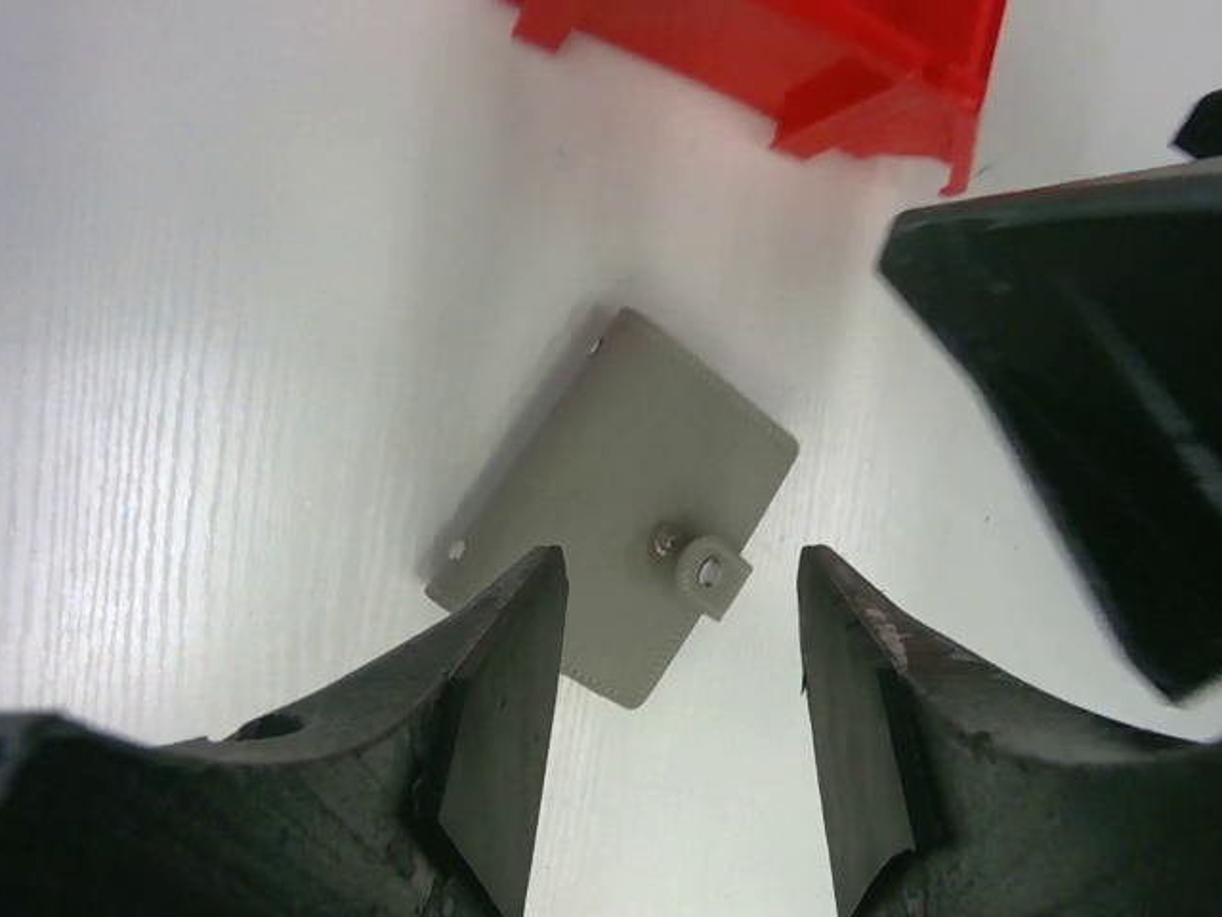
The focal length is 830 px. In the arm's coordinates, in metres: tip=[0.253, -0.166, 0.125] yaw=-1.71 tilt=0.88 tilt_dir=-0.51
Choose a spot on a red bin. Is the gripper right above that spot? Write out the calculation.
Red bin: pixel (865, 71)
Spot straight below the gripper: (545, 500)
Gap right in the image: about 0.079 m
Gap up in the image: about 0.117 m
Image right, in the arm's axes = (cos(yaw), sin(yaw)) = (cos(-1.71), sin(-1.71)) = (-0.139, -0.990)
Image up, in the arm's axes = (-sin(yaw), cos(yaw)) = (0.990, -0.139)
Move = gap right * image right + gap up * image up = 0.079 * (-0.139, -0.990) + 0.117 * (0.990, -0.139) = (0.105, -0.094) m
Goal = tip + move = (0.253, -0.166) + (0.105, -0.094) = (0.358, -0.260) m
Length of the move = sqrt(0.105^2 + (-0.094)^2) = 0.141 m
Lined up (within 0.02 m)? 0.141 >= 0.02, so no
